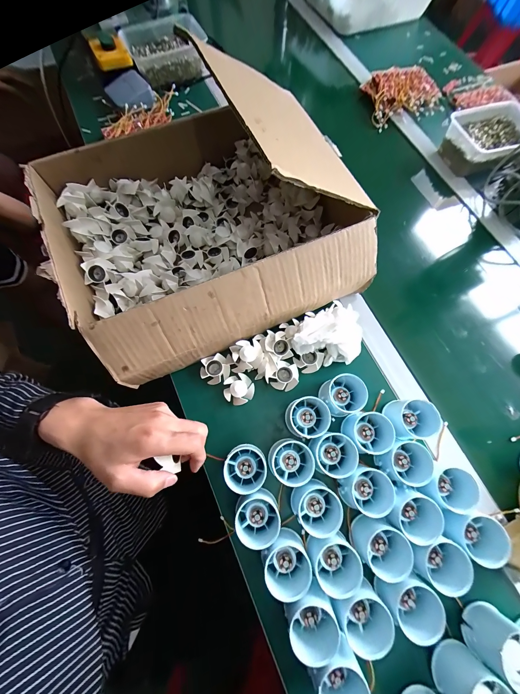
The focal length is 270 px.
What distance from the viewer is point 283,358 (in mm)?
398

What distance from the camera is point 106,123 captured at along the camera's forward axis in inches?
23.18

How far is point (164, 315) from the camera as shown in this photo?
31.9 cm

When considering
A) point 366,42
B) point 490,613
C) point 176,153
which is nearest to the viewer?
point 490,613

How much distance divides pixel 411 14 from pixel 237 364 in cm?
113.7

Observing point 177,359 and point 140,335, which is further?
point 177,359

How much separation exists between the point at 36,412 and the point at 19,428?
0.096ft

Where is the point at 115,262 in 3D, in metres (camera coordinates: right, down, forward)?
(-0.217, -0.127, 0.399)

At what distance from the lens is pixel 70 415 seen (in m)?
0.292

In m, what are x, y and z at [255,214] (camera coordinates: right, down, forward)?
(-0.008, -0.233, 0.468)

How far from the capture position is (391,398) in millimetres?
398

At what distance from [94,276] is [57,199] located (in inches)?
5.78

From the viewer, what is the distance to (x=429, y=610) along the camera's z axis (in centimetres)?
30.0

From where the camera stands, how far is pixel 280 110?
441 millimetres

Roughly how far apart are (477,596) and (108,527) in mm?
514

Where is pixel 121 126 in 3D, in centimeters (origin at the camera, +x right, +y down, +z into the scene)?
(-29.9, -47.5, 57.4)

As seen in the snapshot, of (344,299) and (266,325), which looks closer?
(266,325)

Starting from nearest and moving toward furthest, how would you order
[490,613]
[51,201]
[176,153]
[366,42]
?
[490,613] < [51,201] < [176,153] < [366,42]

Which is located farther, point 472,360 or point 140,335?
point 472,360

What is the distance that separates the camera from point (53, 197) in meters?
0.406

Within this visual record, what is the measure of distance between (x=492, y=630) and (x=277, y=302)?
0.448 m

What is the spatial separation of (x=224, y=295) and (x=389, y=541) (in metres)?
0.369

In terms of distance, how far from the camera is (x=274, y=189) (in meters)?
0.476
